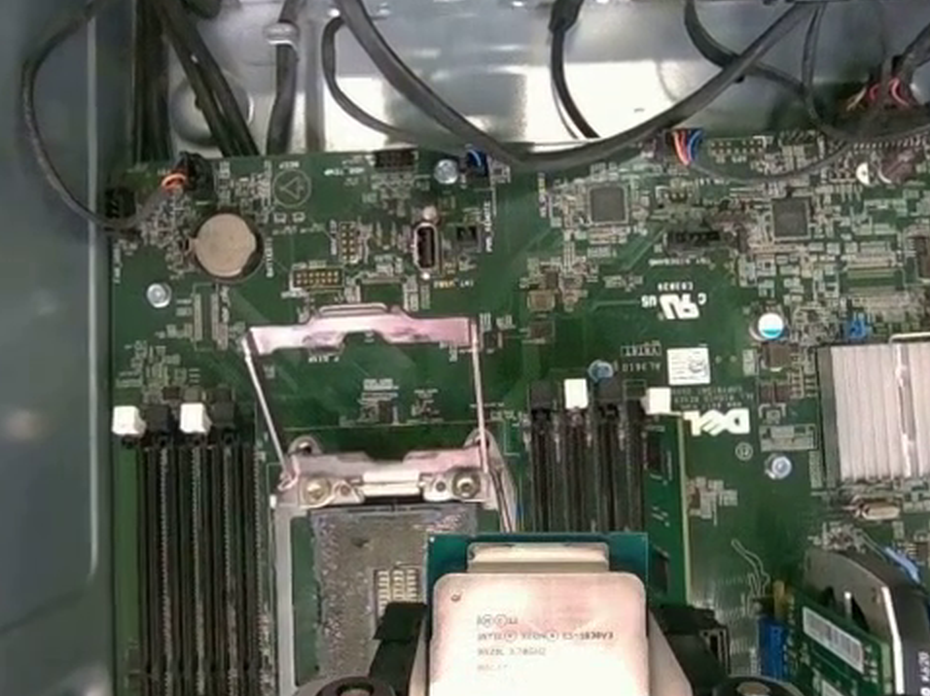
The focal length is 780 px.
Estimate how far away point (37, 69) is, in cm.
21.4
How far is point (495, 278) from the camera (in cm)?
24.7
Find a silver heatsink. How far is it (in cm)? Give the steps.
Position in the image: (899, 401)
Edge pixels: (896, 342), (906, 480)
Apparent span = sqrt((906 - 896)^2 + (480 - 342)^2) = 138 px
Physical span ≈ 4.2 cm
Distance = focal length * physical span / apparent span = 780 * 4.2 / 138 = 23.7 cm
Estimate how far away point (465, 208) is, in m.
0.249
